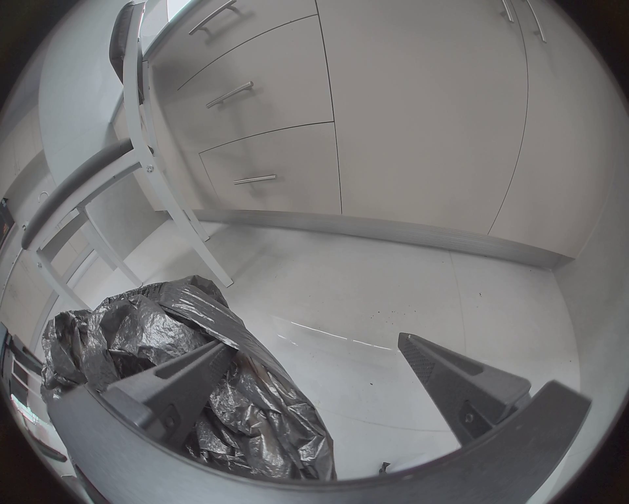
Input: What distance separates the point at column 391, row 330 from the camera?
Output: 0.313 m.
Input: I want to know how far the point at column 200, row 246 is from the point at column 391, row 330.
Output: 0.465 m.
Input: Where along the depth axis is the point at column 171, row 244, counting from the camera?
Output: 0.709 m.
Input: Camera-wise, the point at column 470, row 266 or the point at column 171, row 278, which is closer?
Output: The point at column 470, row 266.
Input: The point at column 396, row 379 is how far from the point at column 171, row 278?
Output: 0.760 m.
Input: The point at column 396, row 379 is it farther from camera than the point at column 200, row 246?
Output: Nope.
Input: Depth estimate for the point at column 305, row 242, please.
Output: 0.555 m.
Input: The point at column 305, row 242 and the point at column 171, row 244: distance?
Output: 0.719 m.
